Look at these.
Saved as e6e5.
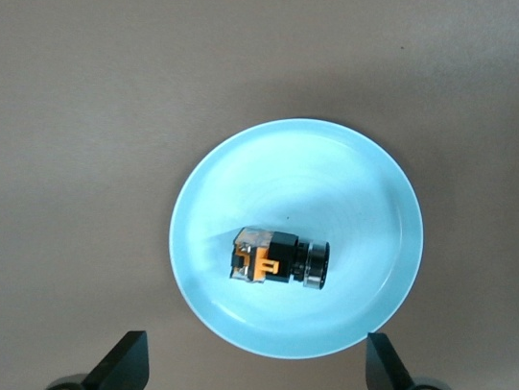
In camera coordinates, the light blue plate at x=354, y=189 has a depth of 27.3 centimetres.
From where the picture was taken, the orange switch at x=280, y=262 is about 24.8 centimetres away.
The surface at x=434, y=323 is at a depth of 30.1 centimetres.
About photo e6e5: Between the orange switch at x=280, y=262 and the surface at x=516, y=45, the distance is 22.5 centimetres.
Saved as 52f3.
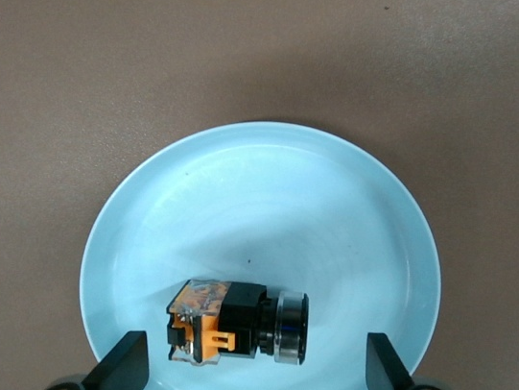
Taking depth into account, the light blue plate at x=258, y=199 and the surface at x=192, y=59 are 7.5 centimetres apart.
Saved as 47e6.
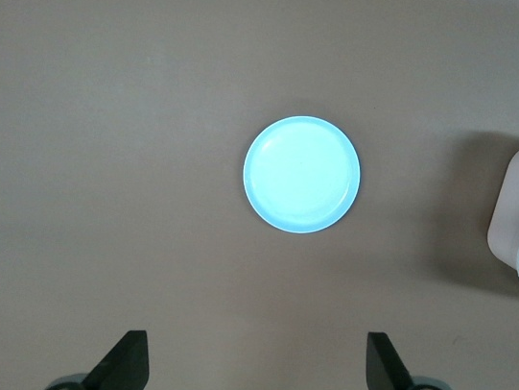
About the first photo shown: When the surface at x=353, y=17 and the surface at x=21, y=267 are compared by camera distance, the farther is the surface at x=21, y=267.
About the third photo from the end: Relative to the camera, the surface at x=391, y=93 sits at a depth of 26.4 centimetres.
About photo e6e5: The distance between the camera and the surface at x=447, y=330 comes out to 30.3 centimetres.
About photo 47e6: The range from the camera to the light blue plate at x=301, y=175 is 60.3 centimetres.
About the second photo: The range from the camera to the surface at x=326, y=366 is 21.3 centimetres.
